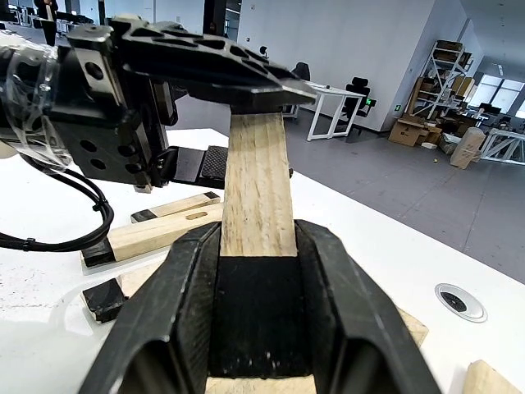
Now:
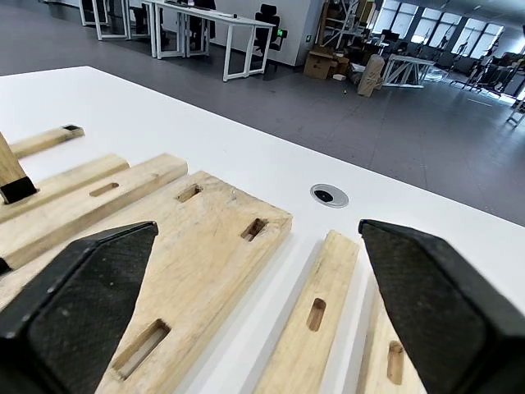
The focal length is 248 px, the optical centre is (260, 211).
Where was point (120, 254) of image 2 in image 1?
on the gripper
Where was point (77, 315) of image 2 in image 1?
on the gripper
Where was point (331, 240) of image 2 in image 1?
[484, 377]
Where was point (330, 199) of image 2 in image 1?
[464, 307]
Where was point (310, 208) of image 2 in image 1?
[439, 316]
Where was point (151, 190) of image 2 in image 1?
hidden
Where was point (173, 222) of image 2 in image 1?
hidden
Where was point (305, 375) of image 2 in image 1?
out of view
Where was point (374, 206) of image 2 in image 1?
[521, 328]
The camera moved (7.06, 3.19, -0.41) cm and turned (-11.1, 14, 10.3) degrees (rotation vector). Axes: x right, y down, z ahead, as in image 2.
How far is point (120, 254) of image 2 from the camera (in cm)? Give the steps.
Match in image 1: it moves with the camera, so can't triangulate
Depth ≈ 7.5 cm
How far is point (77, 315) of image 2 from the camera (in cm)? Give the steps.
Match in image 1: it moves with the camera, so can't triangulate
Depth ≈ 5.7 cm
